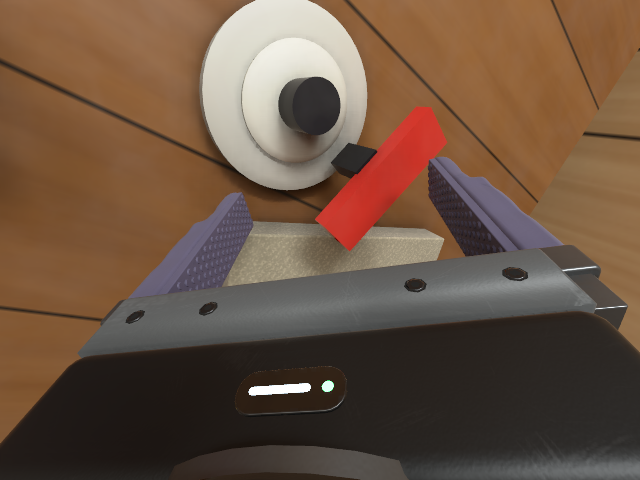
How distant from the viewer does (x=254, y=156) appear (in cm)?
20.6

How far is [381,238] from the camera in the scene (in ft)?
0.901

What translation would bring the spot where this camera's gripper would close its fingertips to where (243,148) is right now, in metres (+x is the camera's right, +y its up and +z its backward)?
(-0.059, 0.033, -0.017)

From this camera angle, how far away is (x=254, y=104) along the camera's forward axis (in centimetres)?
18.6

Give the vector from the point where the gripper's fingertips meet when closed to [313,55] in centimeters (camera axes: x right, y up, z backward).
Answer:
(-1.3, 8.9, -0.7)

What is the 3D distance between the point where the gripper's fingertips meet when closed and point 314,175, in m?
0.055

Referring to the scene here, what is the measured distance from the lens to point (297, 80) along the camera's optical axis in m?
0.180

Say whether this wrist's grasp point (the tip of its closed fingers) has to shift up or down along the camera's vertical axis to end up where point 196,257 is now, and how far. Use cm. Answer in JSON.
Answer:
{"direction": "down", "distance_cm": 3.5}

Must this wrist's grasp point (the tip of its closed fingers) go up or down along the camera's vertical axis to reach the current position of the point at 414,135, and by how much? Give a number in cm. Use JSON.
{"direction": "up", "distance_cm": 3.9}

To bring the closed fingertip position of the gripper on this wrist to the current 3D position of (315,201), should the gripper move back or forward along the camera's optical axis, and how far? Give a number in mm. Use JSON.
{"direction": "forward", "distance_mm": 79}

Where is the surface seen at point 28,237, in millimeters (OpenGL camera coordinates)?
(-176, 2, -182)

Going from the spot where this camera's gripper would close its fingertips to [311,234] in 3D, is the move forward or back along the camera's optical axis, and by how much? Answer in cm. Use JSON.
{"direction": "forward", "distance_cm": 5.7}

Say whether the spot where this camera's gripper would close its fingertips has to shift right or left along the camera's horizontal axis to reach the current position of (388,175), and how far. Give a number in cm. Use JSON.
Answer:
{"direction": "right", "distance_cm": 3.5}

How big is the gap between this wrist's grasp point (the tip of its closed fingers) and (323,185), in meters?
0.079

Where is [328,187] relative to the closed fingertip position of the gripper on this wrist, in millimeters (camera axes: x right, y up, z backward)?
(-1, 18, -79)

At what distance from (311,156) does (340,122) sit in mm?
32

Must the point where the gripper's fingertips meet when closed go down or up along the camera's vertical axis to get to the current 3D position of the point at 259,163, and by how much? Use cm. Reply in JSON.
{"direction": "up", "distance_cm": 2.5}

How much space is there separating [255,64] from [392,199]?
119mm

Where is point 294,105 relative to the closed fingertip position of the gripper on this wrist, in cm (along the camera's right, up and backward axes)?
(-2.3, 5.0, 1.0)

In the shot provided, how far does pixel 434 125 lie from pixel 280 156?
0.104 m
